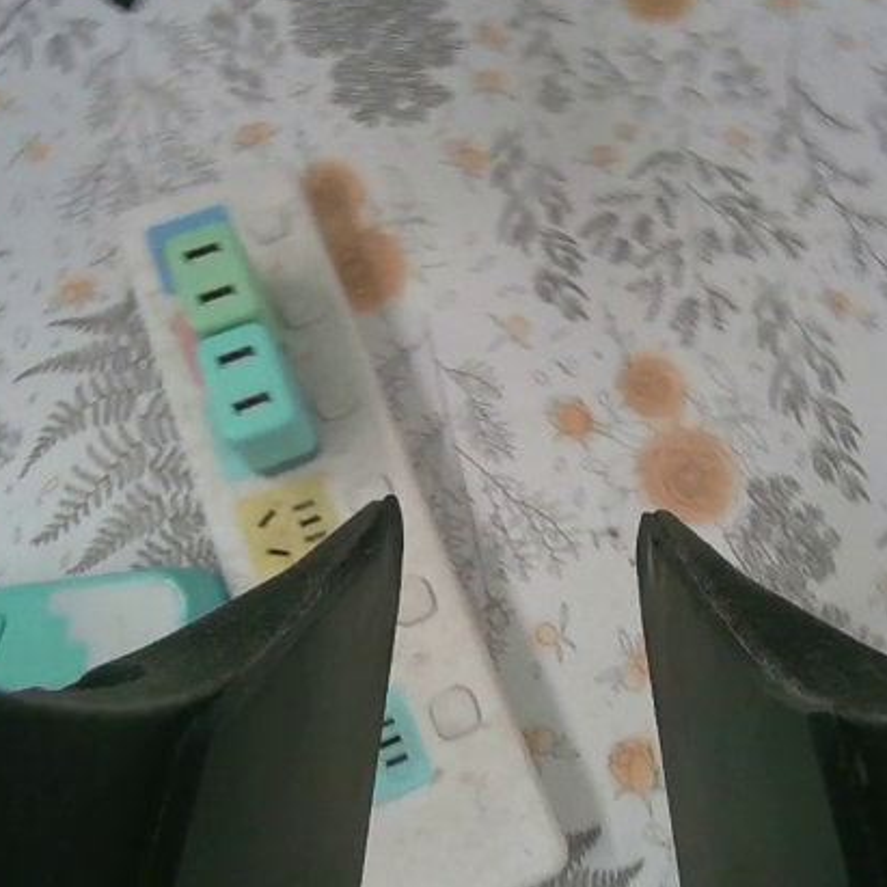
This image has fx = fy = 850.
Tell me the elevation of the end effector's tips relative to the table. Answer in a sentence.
The fingertips are 19.5 cm off the table.
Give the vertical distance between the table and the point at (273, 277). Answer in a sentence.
Relative to the table, the height of the point at (273, 277) is 3.1 cm.
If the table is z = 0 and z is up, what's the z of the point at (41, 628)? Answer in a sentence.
Measured up from the table, the point at (41, 628) is at 4.3 cm.
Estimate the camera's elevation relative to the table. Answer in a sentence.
The camera is 34.2 cm above the table.
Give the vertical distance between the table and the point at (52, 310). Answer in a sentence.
Relative to the table, the height of the point at (52, 310) is 0.0 cm.
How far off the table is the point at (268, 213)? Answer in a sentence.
The point at (268, 213) is 3.1 cm above the table.
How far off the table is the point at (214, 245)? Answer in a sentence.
The point at (214, 245) is 7.5 cm above the table.
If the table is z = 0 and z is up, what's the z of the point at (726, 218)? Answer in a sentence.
Relative to the table, the height of the point at (726, 218) is 0.0 cm.
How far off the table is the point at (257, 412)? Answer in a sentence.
The point at (257, 412) is 7.5 cm above the table.
